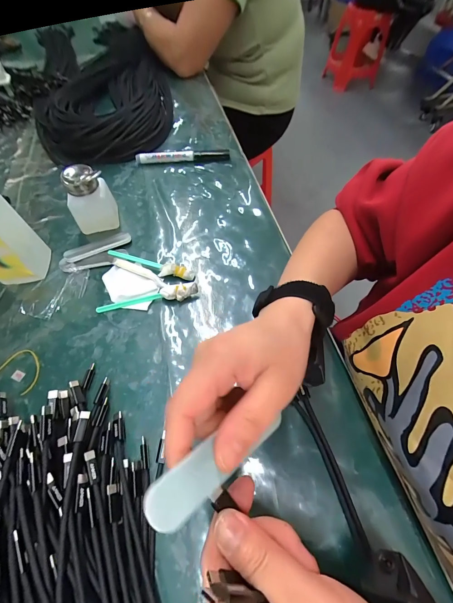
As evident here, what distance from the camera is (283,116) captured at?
1.033 meters

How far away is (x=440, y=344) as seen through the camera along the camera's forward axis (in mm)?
180

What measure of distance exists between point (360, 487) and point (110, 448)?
0.728ft

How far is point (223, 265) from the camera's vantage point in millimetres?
352

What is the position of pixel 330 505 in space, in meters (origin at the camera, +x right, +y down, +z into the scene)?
(0.088, 0.172, 0.226)

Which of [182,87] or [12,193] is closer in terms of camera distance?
[12,193]

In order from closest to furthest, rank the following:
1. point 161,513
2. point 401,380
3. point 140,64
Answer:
point 161,513 < point 401,380 < point 140,64

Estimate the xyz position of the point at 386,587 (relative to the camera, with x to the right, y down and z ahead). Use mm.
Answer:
(97, 174, 163)

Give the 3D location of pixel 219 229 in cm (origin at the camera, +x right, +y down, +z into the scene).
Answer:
(-1.0, -10.5, 38.7)

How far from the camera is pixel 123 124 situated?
494 mm

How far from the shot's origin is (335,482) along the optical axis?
0.229m

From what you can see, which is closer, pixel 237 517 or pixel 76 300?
pixel 237 517

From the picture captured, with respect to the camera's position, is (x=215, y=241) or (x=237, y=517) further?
(x=215, y=241)

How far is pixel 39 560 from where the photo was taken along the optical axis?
0.604 ft

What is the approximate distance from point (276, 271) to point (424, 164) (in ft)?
0.583

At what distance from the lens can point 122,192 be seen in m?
0.434

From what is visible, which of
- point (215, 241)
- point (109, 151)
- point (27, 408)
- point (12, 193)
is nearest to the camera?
point (27, 408)

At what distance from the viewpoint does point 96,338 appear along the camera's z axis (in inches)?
11.90

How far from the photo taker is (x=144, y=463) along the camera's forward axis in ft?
0.766

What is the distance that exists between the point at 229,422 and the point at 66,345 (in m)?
0.243

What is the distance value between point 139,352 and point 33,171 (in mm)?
411

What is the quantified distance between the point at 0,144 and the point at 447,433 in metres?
0.802

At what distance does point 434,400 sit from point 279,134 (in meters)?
1.203
